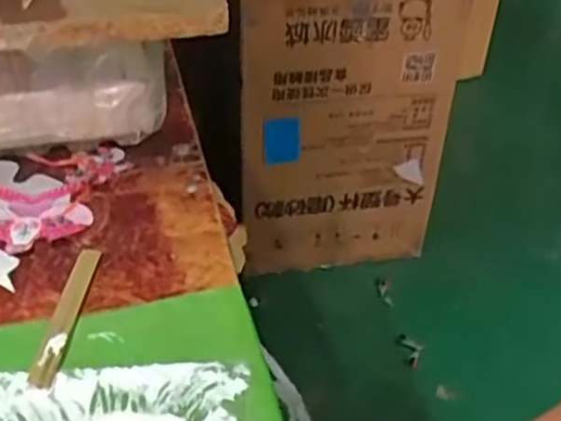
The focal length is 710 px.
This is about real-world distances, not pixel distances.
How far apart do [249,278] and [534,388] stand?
75.7 centimetres

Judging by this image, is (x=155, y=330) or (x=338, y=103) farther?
(x=338, y=103)

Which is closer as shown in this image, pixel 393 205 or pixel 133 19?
pixel 133 19

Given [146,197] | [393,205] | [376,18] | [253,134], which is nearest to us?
[146,197]

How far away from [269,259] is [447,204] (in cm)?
50.3

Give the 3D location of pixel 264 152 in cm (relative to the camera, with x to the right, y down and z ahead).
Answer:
(-2.9, -10.6, 130.5)

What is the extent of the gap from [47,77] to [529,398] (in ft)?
4.769

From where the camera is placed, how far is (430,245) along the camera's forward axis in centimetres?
168.9

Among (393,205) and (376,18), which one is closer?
(376,18)

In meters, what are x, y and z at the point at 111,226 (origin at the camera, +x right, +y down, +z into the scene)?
(-0.130, 0.012, 0.549)

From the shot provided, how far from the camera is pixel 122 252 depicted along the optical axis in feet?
1.732

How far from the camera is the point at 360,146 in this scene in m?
1.328

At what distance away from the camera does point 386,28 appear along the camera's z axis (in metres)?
1.190

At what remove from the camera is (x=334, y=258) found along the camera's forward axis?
1.516 meters

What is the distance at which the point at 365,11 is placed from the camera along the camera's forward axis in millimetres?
1125

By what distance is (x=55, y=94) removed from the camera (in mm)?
596

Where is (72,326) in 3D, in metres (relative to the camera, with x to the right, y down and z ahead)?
(-0.135, 0.076, 0.465)

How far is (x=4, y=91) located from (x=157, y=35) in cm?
16.9

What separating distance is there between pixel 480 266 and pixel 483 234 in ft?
0.275

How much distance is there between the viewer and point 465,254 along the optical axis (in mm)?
1728

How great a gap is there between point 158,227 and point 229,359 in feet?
0.461

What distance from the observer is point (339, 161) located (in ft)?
4.421

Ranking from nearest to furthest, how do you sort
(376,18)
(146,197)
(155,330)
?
(155,330) → (146,197) → (376,18)
